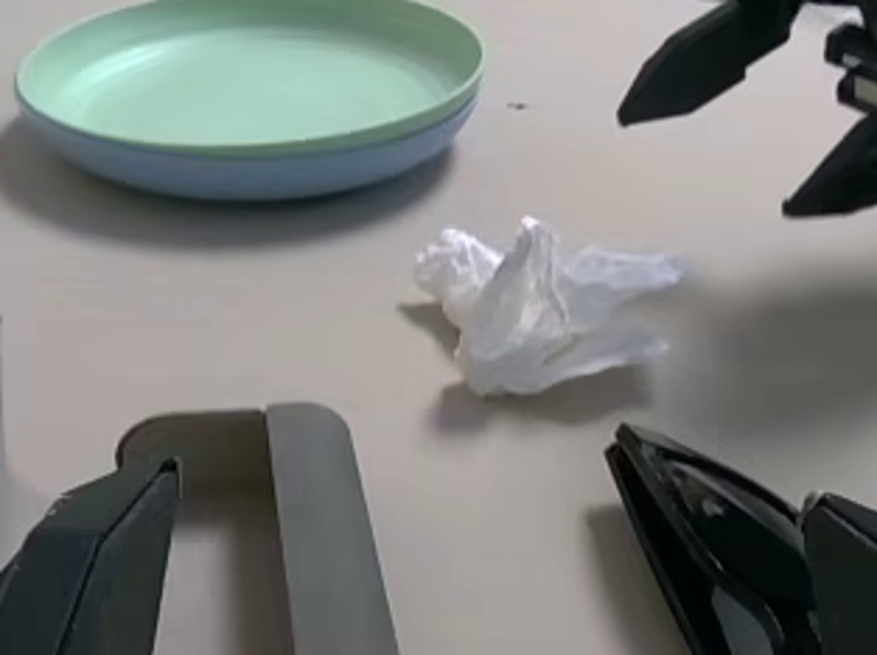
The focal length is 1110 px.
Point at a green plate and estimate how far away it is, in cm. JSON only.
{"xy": [247, 68], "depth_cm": 50.9}
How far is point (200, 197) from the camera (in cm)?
40.7
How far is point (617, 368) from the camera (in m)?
0.342
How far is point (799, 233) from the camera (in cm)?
41.9
